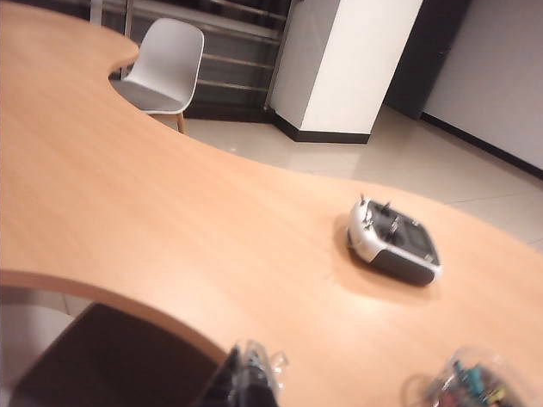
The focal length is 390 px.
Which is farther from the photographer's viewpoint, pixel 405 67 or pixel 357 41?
pixel 405 67

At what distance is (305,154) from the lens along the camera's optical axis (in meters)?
3.257

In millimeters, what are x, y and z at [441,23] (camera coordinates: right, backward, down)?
(1864, -4267, -1968)

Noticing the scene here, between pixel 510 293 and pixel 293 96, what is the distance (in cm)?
302.8

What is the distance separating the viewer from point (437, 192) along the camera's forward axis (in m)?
3.236

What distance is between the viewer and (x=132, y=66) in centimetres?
234.5

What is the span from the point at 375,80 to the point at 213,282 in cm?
347.6

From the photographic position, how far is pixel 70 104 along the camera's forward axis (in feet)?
2.900

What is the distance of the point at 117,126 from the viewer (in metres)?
0.850

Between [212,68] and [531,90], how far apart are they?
3287mm

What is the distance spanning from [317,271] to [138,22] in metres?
2.825

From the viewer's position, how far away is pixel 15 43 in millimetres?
1177

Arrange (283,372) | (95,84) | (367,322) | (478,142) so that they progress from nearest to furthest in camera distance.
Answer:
(283,372) < (367,322) < (95,84) < (478,142)

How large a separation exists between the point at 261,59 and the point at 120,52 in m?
2.234

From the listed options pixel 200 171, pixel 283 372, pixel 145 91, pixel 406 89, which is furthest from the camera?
pixel 406 89

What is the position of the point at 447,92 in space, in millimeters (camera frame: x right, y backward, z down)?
(2147, -4742, -1352)

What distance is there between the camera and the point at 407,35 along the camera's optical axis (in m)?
3.467

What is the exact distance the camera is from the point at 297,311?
0.500 m

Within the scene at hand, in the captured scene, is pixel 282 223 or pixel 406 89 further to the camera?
pixel 406 89

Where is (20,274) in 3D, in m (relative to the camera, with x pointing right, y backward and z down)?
(-0.276, -0.437, 0.078)

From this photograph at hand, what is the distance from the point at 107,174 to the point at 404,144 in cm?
396.2

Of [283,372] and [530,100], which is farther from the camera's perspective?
[530,100]

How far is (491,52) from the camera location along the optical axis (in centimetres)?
423.7
